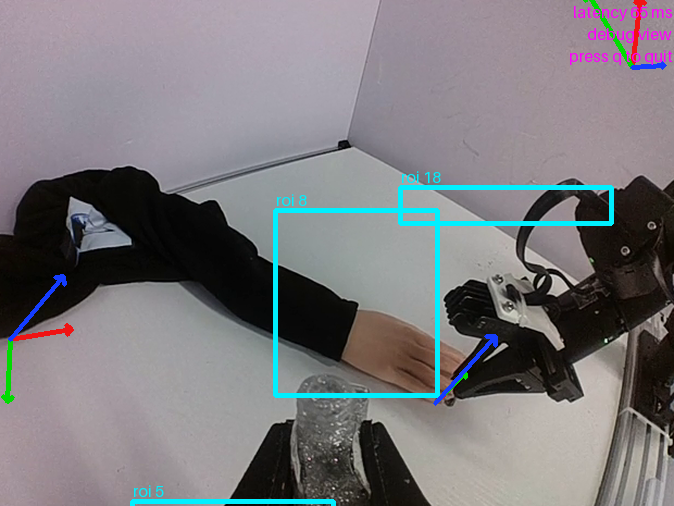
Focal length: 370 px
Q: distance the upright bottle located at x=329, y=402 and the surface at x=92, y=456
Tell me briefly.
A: It comes to 11.3 inches.
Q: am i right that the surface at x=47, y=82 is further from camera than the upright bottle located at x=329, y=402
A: Yes.
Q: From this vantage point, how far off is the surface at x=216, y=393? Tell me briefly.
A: The depth is 12.4 inches.
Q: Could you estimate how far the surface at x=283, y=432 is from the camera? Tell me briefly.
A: 3.4 inches, roughly.
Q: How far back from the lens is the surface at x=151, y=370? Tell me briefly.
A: Around 12.3 inches.
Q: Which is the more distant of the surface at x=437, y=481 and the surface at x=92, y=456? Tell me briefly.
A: The surface at x=437, y=481, I'd say.
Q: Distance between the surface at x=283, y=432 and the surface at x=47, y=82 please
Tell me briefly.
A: 20.2 inches or so.
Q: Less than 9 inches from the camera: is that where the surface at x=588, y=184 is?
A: No.
